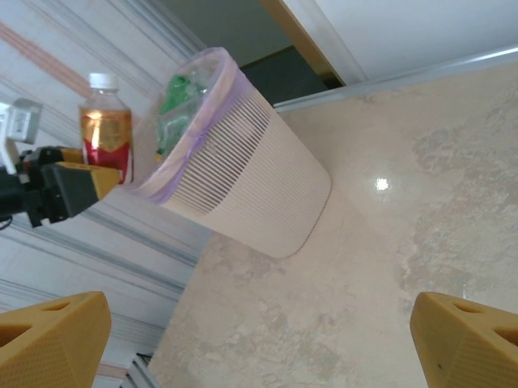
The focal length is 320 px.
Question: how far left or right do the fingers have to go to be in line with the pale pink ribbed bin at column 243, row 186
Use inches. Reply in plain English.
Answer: Laterally, the pale pink ribbed bin at column 243, row 186 lies away from the gripper tips by 1.0 inches left.

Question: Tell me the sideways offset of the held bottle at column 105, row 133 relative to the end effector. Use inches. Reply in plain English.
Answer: In the left-right direction, the held bottle at column 105, row 133 is displaced from the claw by 7.1 inches left.

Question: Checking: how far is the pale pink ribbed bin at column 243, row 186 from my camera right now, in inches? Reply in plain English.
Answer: In camera coordinates, the pale pink ribbed bin at column 243, row 186 has a depth of 17.9 inches.

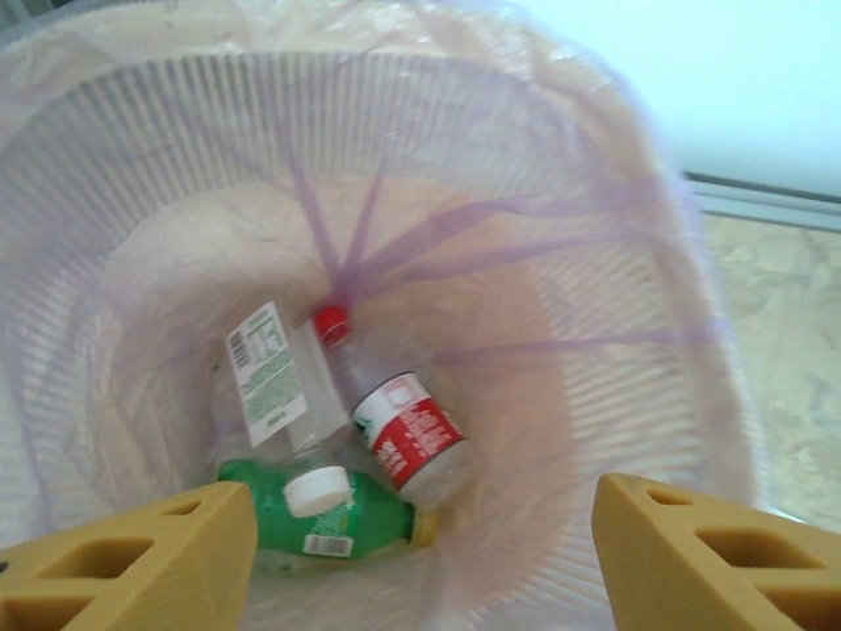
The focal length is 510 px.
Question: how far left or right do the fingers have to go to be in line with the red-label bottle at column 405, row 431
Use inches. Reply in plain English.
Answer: Laterally, the red-label bottle at column 405, row 431 lies away from the gripper tips by 0.4 inches left.

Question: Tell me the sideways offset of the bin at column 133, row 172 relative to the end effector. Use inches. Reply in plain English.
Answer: In the left-right direction, the bin at column 133, row 172 is displaced from the claw by 5.0 inches left.

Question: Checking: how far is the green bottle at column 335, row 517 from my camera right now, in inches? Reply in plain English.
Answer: In camera coordinates, the green bottle at column 335, row 517 has a depth of 13.8 inches.

